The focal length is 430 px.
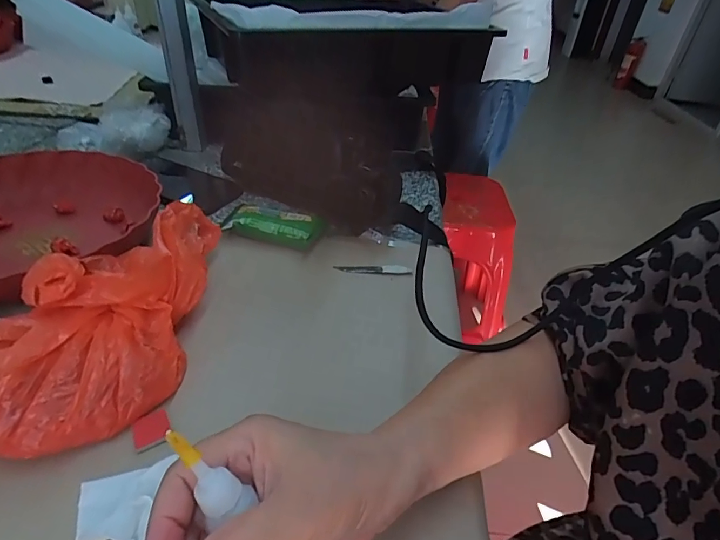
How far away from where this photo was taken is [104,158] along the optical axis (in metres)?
0.539

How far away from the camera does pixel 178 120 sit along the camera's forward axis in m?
0.660

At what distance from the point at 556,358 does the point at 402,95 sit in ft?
1.735

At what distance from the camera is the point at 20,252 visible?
44.9 centimetres

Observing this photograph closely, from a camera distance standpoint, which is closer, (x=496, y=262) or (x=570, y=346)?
(x=570, y=346)

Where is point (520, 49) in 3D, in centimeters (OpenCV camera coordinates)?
(42.4, -58.0, 111.3)

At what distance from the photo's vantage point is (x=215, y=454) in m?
0.196

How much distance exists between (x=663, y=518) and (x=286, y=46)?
0.647 meters

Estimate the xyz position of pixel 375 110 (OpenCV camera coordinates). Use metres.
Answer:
(0.028, -0.273, 0.736)

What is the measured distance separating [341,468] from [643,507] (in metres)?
0.169

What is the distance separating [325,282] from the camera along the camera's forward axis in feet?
1.452

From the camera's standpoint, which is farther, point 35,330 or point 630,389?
point 35,330

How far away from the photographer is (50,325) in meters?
0.314

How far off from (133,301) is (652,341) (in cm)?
35.3

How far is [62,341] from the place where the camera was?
1.001 ft

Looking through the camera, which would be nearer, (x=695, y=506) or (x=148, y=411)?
(x=695, y=506)

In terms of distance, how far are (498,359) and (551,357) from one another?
39mm

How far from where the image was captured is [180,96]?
2.083ft

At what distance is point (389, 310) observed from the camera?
1.416ft

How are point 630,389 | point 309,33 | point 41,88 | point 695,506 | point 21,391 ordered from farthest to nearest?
point 41,88 → point 309,33 → point 21,391 → point 630,389 → point 695,506

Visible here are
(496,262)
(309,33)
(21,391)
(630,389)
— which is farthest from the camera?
(496,262)

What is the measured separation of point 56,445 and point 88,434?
0.017 meters

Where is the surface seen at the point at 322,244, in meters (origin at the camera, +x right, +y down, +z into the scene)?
(-0.040, -0.028, 0.475)
